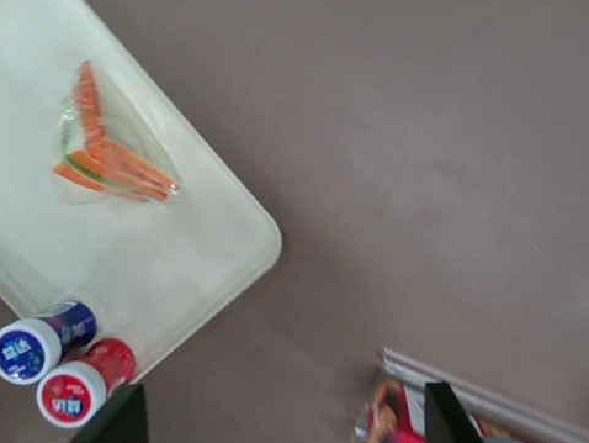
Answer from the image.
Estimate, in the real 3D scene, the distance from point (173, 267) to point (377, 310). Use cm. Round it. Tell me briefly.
Close to 21 cm.

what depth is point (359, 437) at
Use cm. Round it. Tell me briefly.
Roughly 47 cm from the viewpoint.

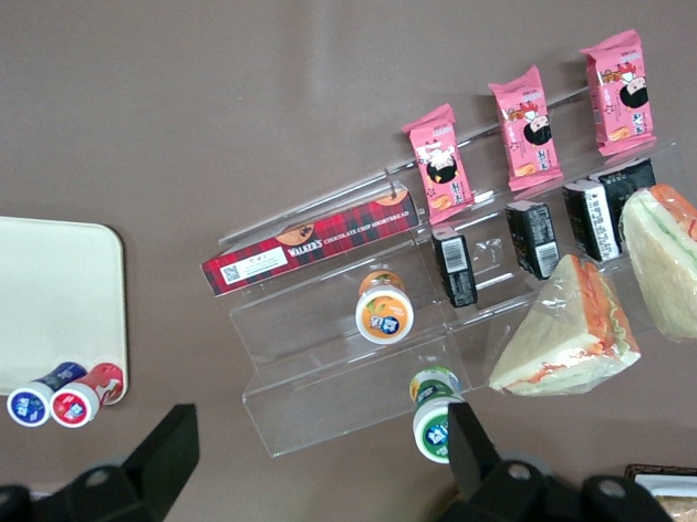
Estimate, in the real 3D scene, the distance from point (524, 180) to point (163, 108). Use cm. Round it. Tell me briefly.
Close to 45 cm.

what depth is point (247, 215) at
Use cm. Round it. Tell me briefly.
Roughly 56 cm from the viewpoint.

